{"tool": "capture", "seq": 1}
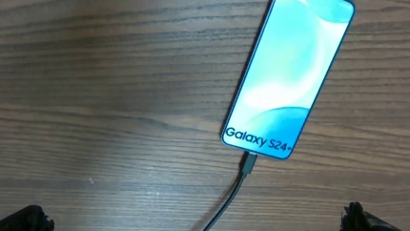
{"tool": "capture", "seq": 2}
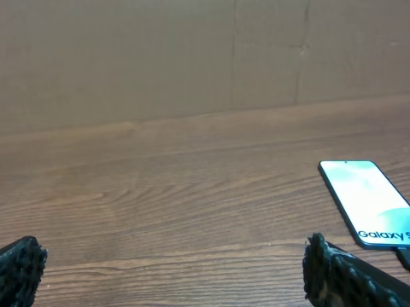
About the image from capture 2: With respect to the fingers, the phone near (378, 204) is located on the right.
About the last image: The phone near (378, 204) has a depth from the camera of 33.1 centimeters.
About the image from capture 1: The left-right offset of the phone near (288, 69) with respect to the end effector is 8.2 centimeters to the right.
